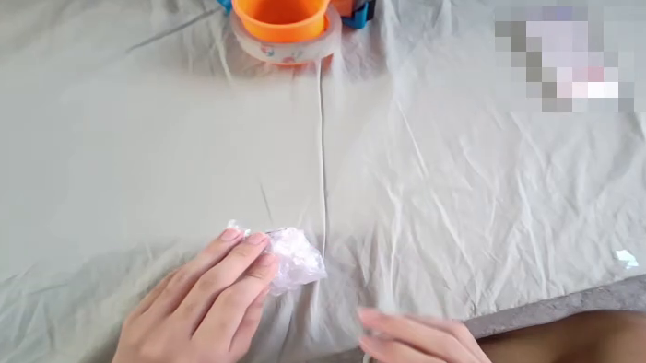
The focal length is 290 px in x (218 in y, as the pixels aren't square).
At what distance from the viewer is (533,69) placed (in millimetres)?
356

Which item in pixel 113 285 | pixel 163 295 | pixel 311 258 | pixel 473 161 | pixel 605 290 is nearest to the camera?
pixel 163 295

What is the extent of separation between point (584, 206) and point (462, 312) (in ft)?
0.638

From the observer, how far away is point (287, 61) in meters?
0.310

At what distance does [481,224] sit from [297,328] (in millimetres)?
211

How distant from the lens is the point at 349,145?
29.9cm

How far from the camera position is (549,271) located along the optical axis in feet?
0.804

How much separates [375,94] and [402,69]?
0.054m

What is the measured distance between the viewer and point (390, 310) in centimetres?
22.3

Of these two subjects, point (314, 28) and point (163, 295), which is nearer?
point (163, 295)

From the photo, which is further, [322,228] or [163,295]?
[322,228]

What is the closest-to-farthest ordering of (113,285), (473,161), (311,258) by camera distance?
(311,258) < (113,285) < (473,161)

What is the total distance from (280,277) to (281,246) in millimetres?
28

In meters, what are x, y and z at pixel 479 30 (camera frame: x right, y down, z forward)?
(0.183, -0.226, 0.377)

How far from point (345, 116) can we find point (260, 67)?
0.356ft

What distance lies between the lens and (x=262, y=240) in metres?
0.198

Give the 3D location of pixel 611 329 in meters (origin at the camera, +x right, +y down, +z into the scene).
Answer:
(0.321, 0.214, 0.260)

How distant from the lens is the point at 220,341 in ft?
0.470

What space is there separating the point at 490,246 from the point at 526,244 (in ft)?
0.121

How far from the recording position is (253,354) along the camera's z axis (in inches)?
8.14

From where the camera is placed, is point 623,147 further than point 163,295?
Yes

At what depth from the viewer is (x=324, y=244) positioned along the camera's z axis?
25.2 centimetres

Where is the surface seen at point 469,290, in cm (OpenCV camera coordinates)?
(13.4, 13.0, 23.4)
